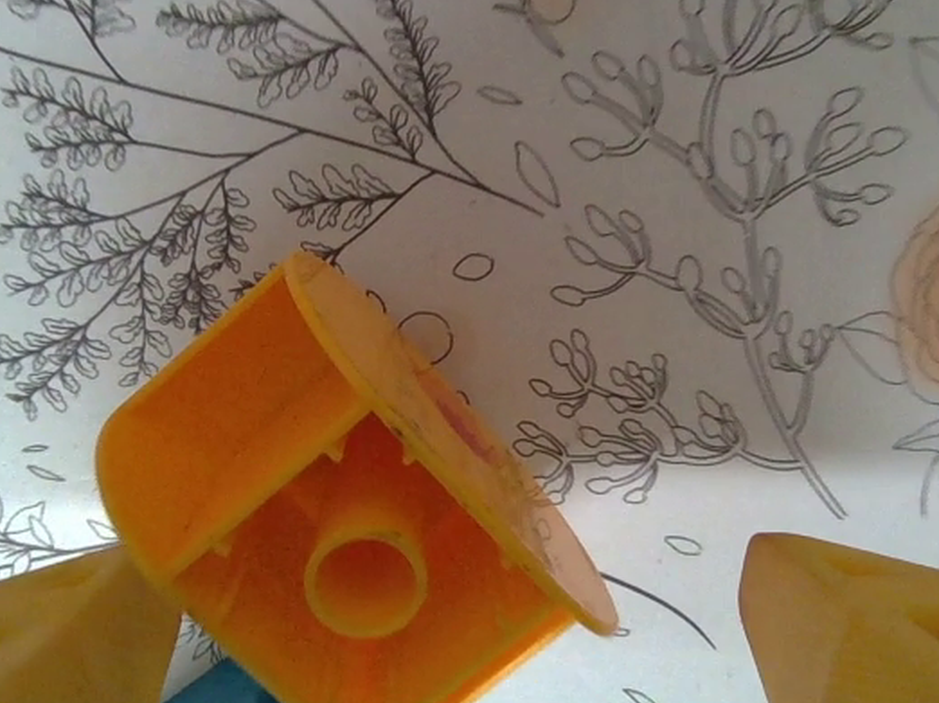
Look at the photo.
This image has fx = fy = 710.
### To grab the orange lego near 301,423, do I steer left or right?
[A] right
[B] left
B

